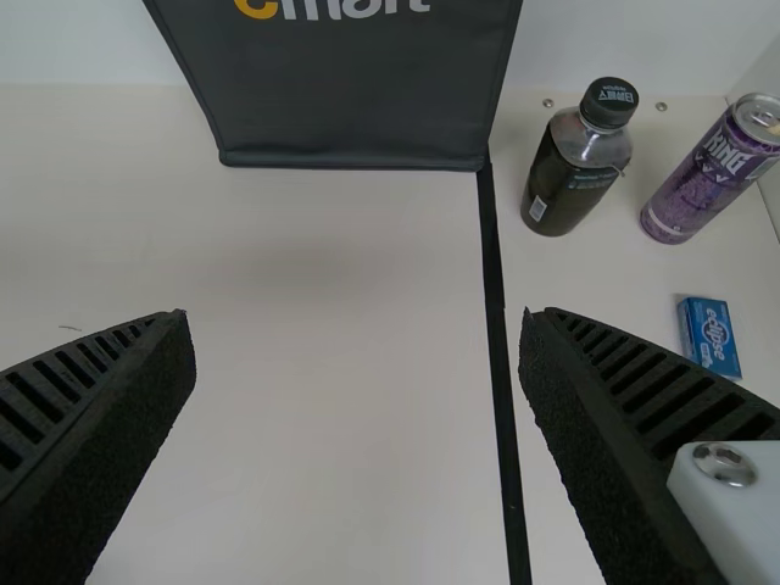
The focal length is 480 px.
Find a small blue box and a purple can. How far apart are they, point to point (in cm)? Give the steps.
Small blue box: pixel (709, 336), depth ≈ 44.2 cm
Purple can: pixel (714, 170), depth ≈ 40.7 cm
Difference across the image ≈ 14.8 cm
Depth difference = 44.2 − 40.7 = 3.5 cm
Straight-line distance = √(difference across the image² + depth difference²) = √(14.8² + 3.5²) = 15.2 cm
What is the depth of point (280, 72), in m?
0.43
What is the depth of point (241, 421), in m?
0.42
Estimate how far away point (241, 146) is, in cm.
51.9
